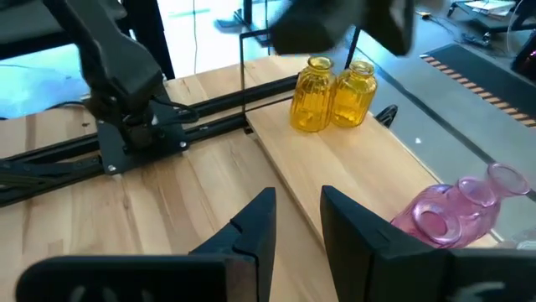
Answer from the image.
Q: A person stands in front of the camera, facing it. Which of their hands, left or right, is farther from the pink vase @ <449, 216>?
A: right
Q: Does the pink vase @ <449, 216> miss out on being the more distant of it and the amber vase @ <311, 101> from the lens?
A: yes
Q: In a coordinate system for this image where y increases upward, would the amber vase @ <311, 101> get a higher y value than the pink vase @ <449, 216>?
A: yes
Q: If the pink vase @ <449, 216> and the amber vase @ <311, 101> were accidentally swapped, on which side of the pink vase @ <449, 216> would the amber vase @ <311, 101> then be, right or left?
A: right
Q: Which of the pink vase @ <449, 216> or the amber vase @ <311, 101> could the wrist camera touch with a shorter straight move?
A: the pink vase
